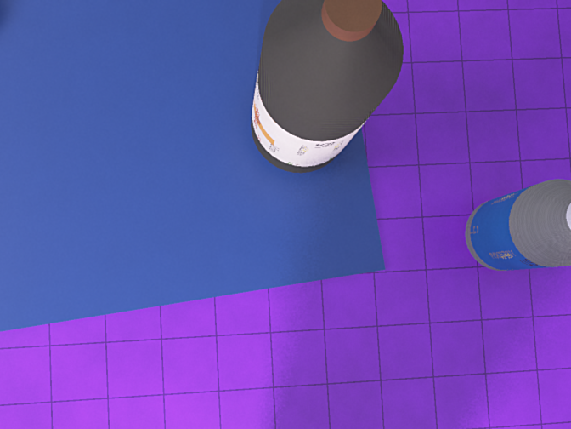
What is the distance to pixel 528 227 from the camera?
1.961 ft

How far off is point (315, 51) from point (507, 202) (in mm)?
259

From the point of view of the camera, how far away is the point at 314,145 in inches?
23.40

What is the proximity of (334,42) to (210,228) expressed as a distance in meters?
0.309

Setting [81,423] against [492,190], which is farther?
[492,190]

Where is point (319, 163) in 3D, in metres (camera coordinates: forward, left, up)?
(0.686, -0.029, 0.043)

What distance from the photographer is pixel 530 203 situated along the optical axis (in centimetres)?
60.0

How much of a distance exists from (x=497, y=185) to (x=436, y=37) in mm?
149

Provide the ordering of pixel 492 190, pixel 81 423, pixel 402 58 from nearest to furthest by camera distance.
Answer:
pixel 402 58 < pixel 81 423 < pixel 492 190

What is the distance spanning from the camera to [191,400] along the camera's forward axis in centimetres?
70.7

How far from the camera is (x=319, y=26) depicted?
1.474 feet

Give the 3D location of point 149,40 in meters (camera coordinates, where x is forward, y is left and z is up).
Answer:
(0.732, 0.122, 0.156)

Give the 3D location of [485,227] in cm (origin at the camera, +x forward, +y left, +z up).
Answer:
(68.1, -16.8, -1.1)

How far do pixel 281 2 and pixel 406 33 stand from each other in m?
0.278

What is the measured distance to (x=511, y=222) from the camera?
0.621 meters

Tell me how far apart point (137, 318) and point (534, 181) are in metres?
0.381

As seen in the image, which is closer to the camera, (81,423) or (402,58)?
(402,58)

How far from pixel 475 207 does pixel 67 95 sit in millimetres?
380

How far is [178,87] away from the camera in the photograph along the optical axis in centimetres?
73.0

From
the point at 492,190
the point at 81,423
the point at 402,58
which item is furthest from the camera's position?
the point at 492,190

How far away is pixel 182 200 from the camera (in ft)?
2.364

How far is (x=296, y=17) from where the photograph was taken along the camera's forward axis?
472mm
